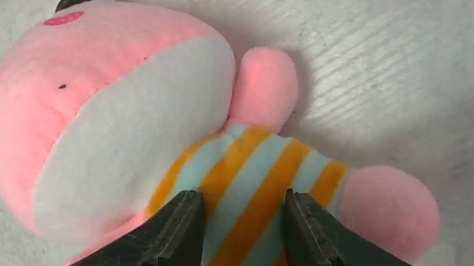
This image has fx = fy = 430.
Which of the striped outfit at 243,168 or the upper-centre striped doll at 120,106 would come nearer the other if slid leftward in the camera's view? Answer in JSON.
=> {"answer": "the striped outfit"}
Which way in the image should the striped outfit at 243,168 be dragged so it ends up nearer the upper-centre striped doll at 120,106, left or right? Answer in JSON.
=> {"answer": "left"}
